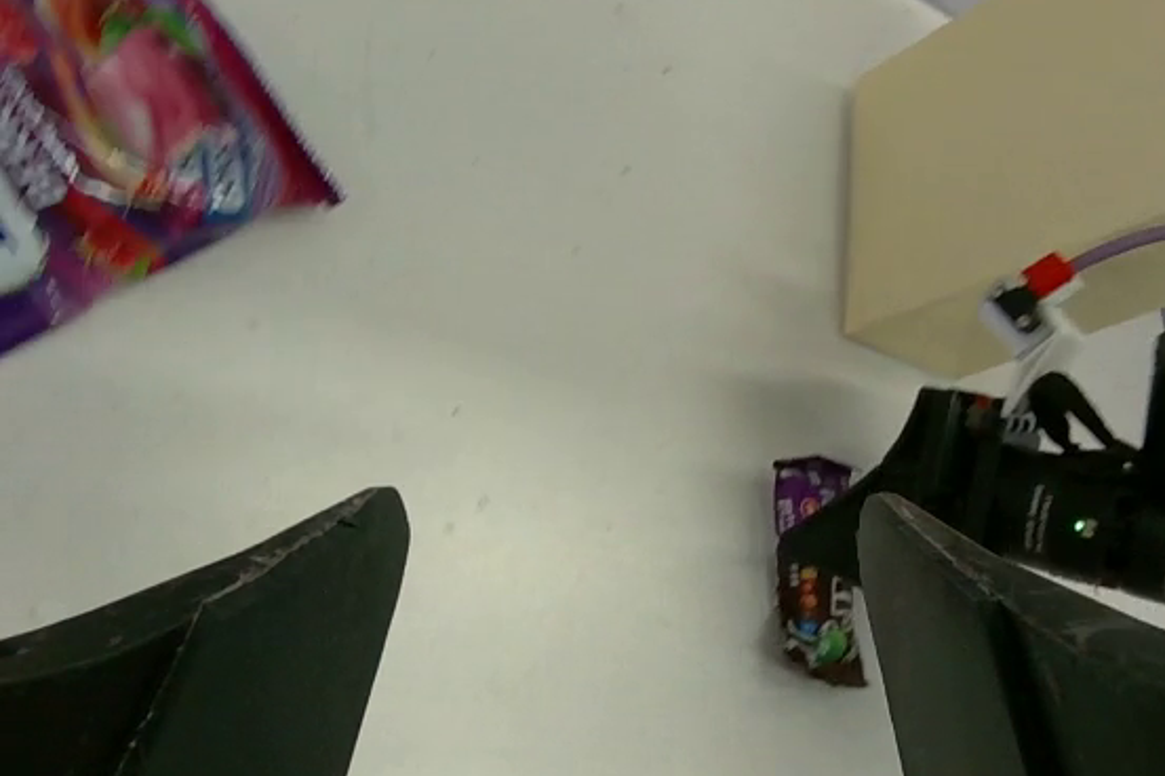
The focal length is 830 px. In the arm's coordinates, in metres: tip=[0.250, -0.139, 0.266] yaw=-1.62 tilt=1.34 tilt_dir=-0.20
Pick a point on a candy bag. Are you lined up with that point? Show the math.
Candy bag: pixel (148, 140)
Spot straight below the gripper: (332, 655)
Offset right in the picture ≈ -0.107 m
Offset up in the picture ≈ 0.173 m
Picture right, in the arm's axes = (cos(yaw), sin(yaw)) = (cos(-1.62), sin(-1.62)) = (-0.049, -0.999)
Picture up, in the arm's axes = (-sin(yaw), cos(yaw)) = (0.999, -0.049)
Move = offset right × picture right + offset up × picture up = -0.107 × (-0.049, -0.999) + 0.173 × (0.999, -0.049) = (0.178, 0.098) m
Goal = tip + move = (0.250, -0.139) + (0.178, 0.098) = (0.428, -0.041) m
Length of the move = √(0.178² + 0.098²) = 0.203 m
Lined up (within 0.02 m)? 0.203 ≥ 0.02, so no
